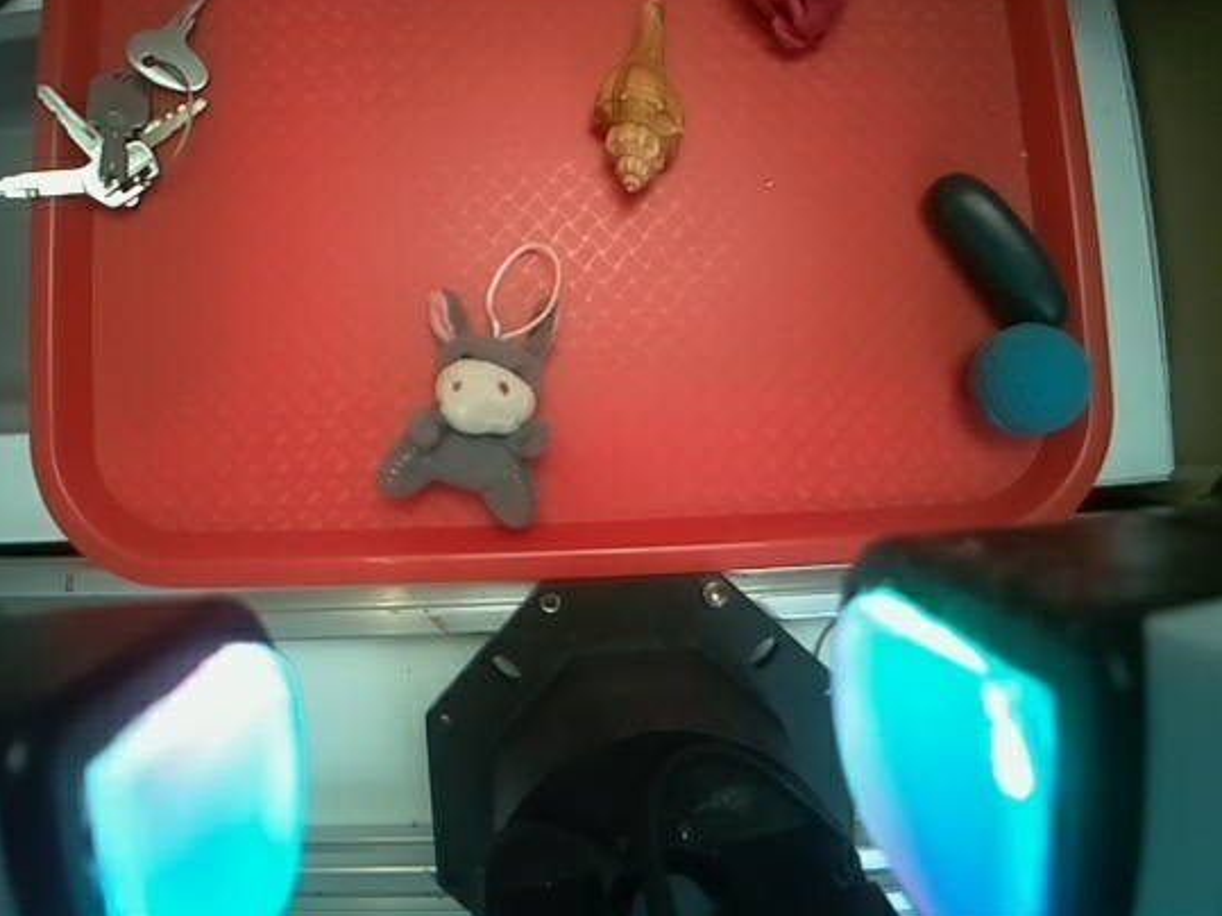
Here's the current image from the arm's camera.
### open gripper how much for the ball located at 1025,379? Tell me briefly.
Approximately 4.2 cm.

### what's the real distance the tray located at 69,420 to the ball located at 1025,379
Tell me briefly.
The distance is about 35.0 cm.

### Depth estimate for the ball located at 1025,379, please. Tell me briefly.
Its depth is about 25.9 cm.

